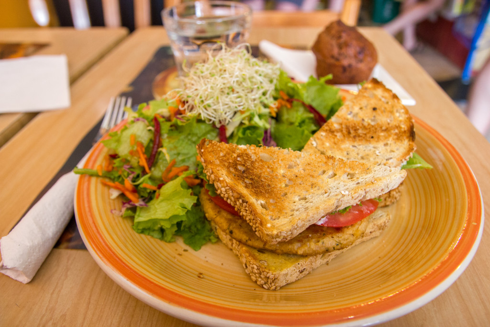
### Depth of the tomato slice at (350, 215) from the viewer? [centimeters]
Approximately 19.5 cm.

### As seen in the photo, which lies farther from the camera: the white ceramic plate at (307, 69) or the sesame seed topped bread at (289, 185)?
The white ceramic plate is further away.

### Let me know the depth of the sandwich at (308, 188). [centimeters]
Around 19.4 cm.

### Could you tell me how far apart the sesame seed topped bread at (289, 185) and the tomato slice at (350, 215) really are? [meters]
roughly 0.037 m

